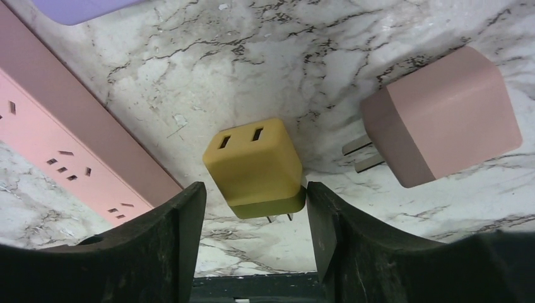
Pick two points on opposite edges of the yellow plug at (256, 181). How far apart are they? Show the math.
True size: about 4.8 cm
Edges: (242, 125), (266, 216)
Size in the image = sqrt((266 - 242)^2 + (216 - 125)^2) = 94 px
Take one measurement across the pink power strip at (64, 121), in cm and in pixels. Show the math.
True size: about 4.9 cm
Edges: (26, 158), (92, 95)
Size in the image = sqrt((92 - 26)^2 + (158 - 95)^2) = 91 px
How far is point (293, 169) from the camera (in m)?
0.13
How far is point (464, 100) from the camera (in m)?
0.09
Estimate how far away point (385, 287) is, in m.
0.06
